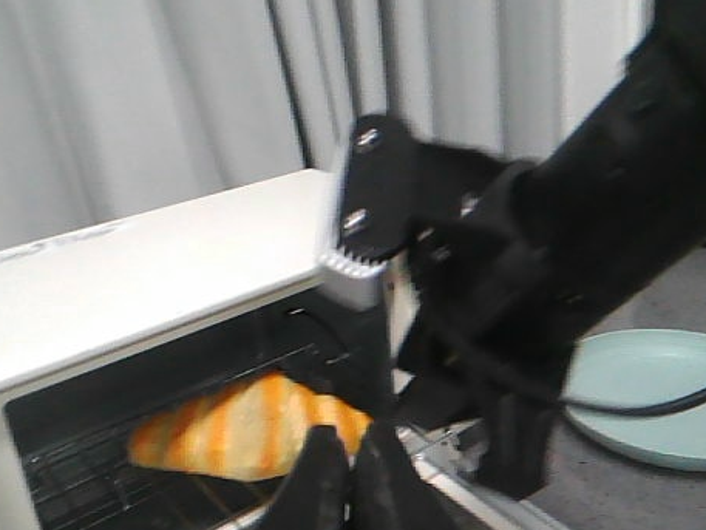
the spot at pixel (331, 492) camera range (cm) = 8.9
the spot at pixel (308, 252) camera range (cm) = 47.4
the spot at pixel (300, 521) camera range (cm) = 8.3
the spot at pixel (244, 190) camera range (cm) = 62.5
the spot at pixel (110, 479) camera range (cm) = 53.3
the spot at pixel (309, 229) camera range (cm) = 51.9
